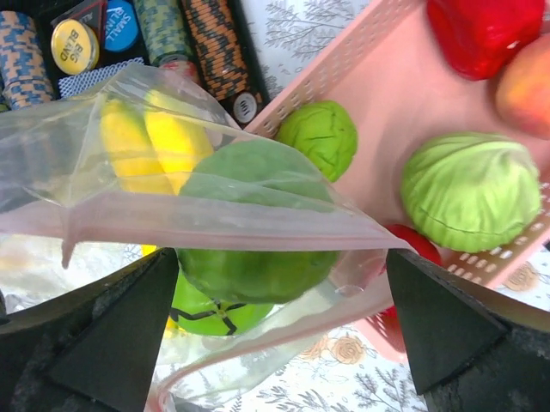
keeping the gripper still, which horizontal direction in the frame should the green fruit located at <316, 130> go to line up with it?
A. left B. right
A
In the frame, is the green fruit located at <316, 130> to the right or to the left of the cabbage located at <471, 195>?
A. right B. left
B
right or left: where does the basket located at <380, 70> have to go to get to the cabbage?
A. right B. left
A
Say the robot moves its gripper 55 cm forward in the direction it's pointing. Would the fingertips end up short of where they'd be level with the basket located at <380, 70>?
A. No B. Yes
A
